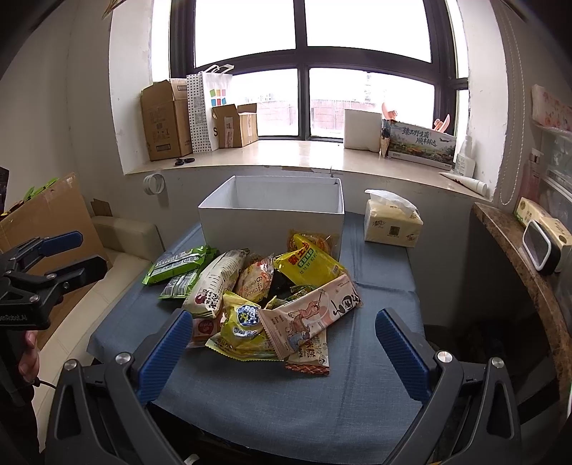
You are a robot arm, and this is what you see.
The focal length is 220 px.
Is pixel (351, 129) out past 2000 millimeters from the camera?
No.
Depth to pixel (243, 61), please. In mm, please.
I'd estimate 855 millimeters.
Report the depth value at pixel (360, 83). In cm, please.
Around 82.0 centimeters.
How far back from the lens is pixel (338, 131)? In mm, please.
About 1014 millimeters.
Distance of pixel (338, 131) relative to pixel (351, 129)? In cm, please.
The distance is about 23.7 centimeters.
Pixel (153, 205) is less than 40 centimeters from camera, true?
No.
